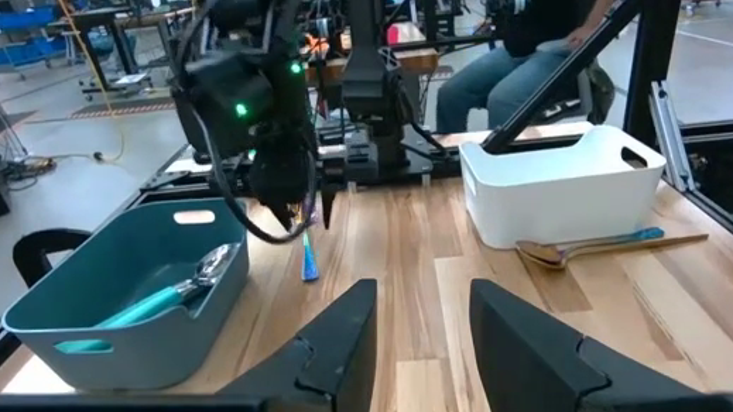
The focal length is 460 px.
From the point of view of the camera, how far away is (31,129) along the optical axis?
4707 millimetres

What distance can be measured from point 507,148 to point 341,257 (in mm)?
293

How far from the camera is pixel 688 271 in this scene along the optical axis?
0.420 metres

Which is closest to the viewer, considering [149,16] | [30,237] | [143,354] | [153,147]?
[143,354]

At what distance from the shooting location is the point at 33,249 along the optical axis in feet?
1.867

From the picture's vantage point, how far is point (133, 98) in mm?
5203

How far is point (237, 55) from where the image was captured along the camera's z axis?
38.8 centimetres

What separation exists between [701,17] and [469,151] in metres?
6.237

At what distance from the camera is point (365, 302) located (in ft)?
0.293

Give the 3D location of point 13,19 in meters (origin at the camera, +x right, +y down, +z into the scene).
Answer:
(-3.508, -1.860, 4.741)

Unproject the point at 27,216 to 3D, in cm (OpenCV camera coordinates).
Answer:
(-214.7, 6.9, 297.5)

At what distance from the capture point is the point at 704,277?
1.348ft

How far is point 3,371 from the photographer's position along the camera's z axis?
0.424 m

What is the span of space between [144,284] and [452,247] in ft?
1.128

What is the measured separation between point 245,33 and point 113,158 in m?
3.809

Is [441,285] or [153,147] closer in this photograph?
[441,285]

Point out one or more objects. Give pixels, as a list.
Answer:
- seated person [538, 20]
- teal container [130, 295]

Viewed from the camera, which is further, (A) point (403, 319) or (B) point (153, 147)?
(B) point (153, 147)
